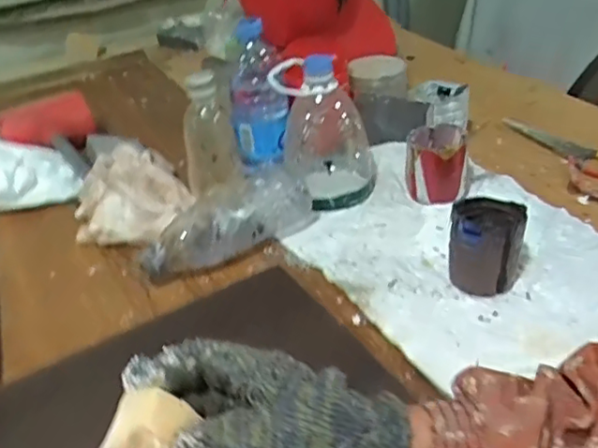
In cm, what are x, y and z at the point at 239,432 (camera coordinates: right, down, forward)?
(-2.9, 10.0, 30.1)

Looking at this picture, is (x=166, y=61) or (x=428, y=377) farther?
(x=166, y=61)

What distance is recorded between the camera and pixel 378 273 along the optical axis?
63.2cm

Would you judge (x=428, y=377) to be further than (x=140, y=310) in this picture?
No

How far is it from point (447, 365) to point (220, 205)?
0.859ft

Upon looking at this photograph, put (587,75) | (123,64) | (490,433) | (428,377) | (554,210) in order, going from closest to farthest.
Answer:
(490,433), (428,377), (554,210), (123,64), (587,75)

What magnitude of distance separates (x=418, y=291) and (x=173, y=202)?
0.976ft

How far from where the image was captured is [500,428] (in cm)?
31.9

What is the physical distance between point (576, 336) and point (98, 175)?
54.9 cm

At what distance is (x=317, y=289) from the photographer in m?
0.608

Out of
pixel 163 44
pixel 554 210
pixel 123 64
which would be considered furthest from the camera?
pixel 163 44

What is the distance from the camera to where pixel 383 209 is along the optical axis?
0.704m

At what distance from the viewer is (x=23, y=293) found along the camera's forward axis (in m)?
0.648

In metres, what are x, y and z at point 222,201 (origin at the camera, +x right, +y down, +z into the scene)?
(-0.077, -0.022, 0.634)

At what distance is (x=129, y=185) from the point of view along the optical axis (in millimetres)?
724

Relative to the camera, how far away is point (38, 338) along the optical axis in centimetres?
60.1

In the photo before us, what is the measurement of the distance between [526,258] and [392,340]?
0.183m

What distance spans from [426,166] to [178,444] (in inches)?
18.47

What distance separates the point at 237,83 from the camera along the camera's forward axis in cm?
74.5

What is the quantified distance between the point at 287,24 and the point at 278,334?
0.394m

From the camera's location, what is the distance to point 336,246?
2.199 ft

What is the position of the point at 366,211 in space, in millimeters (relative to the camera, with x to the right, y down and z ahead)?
(77, -14, 709)

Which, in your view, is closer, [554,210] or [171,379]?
[171,379]
